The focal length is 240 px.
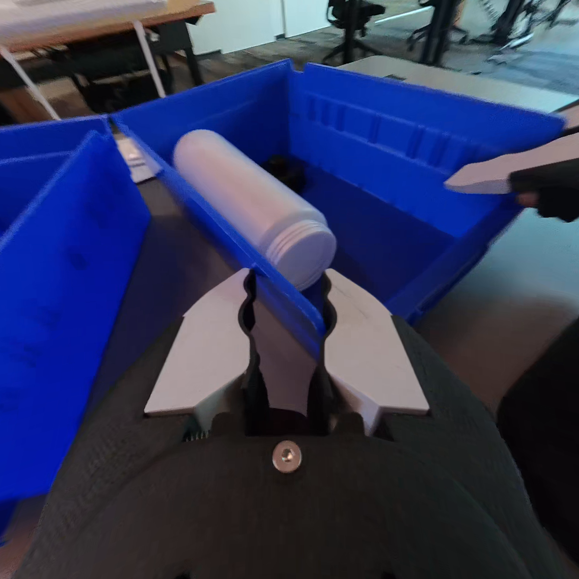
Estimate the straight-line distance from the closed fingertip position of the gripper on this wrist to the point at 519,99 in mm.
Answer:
562

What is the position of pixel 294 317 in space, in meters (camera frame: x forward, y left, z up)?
(0.139, -0.003, -0.016)

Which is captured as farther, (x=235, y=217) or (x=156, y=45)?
(x=156, y=45)

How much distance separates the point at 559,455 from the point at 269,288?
0.561ft

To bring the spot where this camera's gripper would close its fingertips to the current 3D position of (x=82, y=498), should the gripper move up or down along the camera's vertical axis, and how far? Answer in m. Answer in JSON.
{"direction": "down", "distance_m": 0.050}

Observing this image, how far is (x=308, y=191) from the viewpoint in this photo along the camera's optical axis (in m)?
0.301

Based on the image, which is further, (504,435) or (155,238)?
(155,238)

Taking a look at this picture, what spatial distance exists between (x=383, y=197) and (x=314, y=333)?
0.749 feet

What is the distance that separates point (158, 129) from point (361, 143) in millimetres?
210

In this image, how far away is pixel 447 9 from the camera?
223.6 cm

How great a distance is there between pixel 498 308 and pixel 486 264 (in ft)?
0.152

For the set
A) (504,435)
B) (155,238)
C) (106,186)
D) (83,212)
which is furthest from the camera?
(155,238)

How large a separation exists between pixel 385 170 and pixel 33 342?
12.46 inches

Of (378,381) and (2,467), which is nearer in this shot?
(378,381)

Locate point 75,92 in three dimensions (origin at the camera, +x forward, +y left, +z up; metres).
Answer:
(3.021, 2.661, 2.447)

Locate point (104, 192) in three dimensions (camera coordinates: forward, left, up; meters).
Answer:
(0.207, 0.158, 0.082)

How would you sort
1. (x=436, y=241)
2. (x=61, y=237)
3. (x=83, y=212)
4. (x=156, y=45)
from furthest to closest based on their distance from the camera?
1. (x=156, y=45)
2. (x=436, y=241)
3. (x=83, y=212)
4. (x=61, y=237)

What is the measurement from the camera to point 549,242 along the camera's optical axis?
0.225 meters

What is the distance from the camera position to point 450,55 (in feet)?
8.993

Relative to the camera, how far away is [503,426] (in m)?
0.141

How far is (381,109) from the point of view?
23.3cm

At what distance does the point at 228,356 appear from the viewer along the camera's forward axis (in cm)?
7.6

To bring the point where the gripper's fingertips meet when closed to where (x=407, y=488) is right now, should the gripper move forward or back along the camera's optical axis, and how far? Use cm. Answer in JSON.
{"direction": "back", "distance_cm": 9.9}

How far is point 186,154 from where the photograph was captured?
22.5 centimetres

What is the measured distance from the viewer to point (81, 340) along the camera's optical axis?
172 mm

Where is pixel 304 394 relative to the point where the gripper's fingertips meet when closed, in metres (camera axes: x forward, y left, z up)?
(0.023, -0.011, -0.081)

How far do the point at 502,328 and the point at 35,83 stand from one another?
188.0 cm
